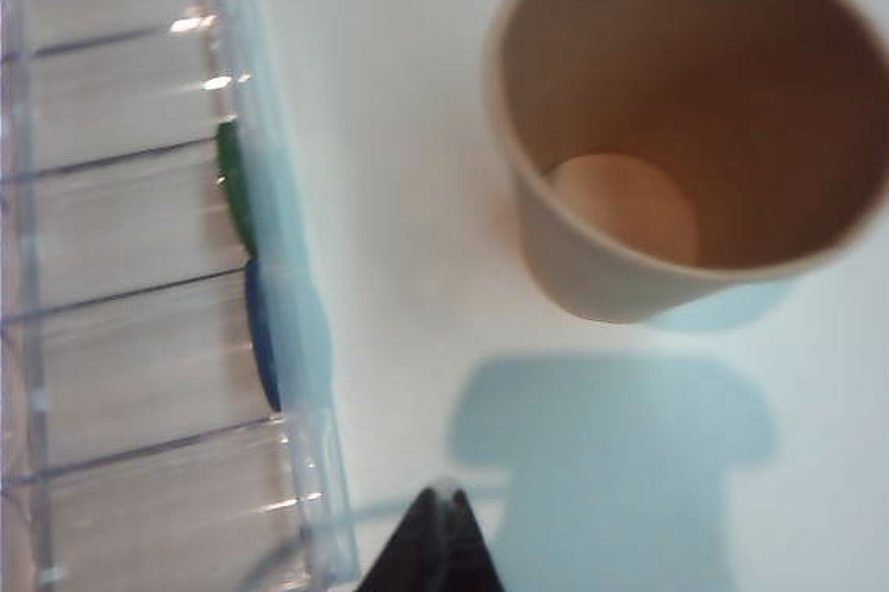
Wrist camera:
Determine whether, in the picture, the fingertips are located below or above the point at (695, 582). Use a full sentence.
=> The fingertips appear above the point at (695, 582) in the picture.
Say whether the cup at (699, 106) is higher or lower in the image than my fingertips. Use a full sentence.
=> The cup at (699, 106) is higher in the image.
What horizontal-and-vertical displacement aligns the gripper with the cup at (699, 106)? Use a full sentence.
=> Depth aside, aligning with the cup at (699, 106) needs a move of 55 mm right and 10 mm up.
